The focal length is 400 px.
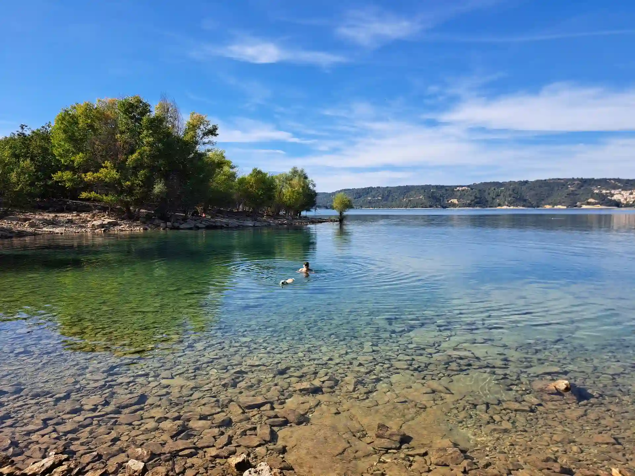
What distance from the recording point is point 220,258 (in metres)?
39.8

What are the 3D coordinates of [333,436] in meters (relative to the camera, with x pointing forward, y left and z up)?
(8.28, -0.34, -4.13)

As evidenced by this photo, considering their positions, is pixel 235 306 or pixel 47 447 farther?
pixel 235 306

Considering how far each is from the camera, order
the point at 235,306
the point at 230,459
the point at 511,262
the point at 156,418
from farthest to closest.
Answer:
1. the point at 511,262
2. the point at 235,306
3. the point at 156,418
4. the point at 230,459

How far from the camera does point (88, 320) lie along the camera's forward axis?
56.9 ft

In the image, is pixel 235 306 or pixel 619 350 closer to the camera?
pixel 619 350

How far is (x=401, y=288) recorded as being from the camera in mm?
24547

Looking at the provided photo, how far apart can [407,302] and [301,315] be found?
6.00 meters

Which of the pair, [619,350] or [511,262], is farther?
[511,262]

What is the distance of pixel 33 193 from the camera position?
211 ft

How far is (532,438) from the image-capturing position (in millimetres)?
8227

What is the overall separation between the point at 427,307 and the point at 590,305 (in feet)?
27.9

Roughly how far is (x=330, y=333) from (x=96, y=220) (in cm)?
7481

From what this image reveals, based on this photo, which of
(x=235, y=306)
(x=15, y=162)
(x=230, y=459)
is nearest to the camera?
(x=230, y=459)

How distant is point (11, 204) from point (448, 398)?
228ft

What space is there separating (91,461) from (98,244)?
49593mm

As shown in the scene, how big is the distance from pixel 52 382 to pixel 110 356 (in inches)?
81.9

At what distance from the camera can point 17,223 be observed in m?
66.0

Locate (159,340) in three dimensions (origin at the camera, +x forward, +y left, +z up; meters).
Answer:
(14.55, 5.78, -3.74)

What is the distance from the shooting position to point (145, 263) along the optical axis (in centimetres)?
3488

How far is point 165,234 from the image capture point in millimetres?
70188

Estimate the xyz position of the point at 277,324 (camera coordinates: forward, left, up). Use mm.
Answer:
(16734, 1660, -3618)

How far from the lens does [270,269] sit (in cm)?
3225
